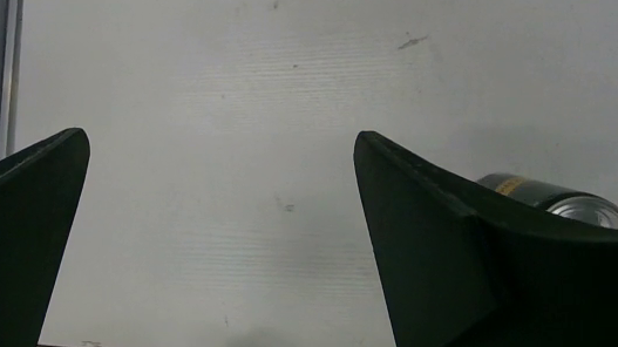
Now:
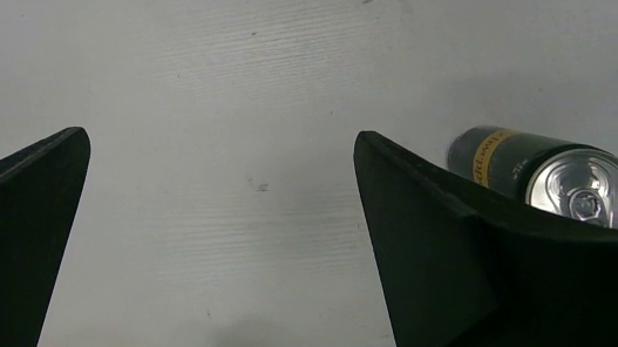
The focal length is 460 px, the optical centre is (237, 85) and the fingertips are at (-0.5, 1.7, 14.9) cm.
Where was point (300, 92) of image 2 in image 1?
[333, 123]
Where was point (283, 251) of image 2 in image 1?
[303, 269]
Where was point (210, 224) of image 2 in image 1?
[237, 236]
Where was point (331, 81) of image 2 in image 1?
[362, 116]
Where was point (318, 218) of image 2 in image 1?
[338, 242]
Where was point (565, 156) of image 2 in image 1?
[574, 201]
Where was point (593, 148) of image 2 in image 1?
[600, 198]
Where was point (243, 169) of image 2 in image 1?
[272, 189]
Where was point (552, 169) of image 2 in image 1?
[561, 211]
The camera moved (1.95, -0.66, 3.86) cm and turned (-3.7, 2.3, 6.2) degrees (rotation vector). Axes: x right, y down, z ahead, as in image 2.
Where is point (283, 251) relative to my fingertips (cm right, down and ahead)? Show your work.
Same point in image 1: (303, 269)
Lens distortion: small
With the camera's turn undone = (303, 269) rotated by (3.7, -2.3, -6.2) degrees = (300, 228)
Parallax in y = 228 - 251 = -23 px
Pixels from centre = 228 - 85 = 143 px
Depth = (focal length * move down - pixels from centre * move ahead) / parallax = (460 * (-0.66) - 143 * 3.86) / (-23) = (-303.6 - 551.98) / (-23) = -855.58 / (-23) = 37.2 cm
Right of the camera = (x - centre x) * depth / focal length = (283 - 237) * 37.2 / 460 = 3.7 cm
Down from the camera = (y - centre y) * depth / focal length = (251 - 85) * 37.2 / 460 = 13.4 cm
Offset = (right, down, depth) - fingertips = (3.7, 13.4, 37.2) - (-0.5, 1.7, 14.9) = (4.2, 11.7, 22.3) cm
Would closing now pinch that exact spot? no
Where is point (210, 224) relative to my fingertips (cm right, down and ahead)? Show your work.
Same point in image 1: (237, 236)
Lens distortion: small
With the camera's turn undone = (237, 236) rotated by (3.7, -2.3, -6.2) degrees = (233, 204)
Parallax in x = 233 - 210 = 23 px
Pixels from centre = 233 - 237 = -4 px
Depth = (focal length * move right - pixels from centre * move ahead) / parallax = (460 * 1.95 - (-4) * 3.86) / 23 = (897 - (-15.44)) / 23 = 912.44 / 23 = 39.7 cm
Right of the camera = (x - centre x) * depth / focal length = (210 - 237) * 39.7 / 460 = -2.3 cm
Down from the camera = (y - centre y) * depth / focal length = (224 - 85) * 39.7 / 460 = 12.0 cm
Offset = (right, down, depth) - fingertips = (-2.3, 12.0, 39.7) - (-0.5, 1.7, 14.9) = (-1.8, 10.3, 24.8) cm
Would closing now pinch that exact spot? no
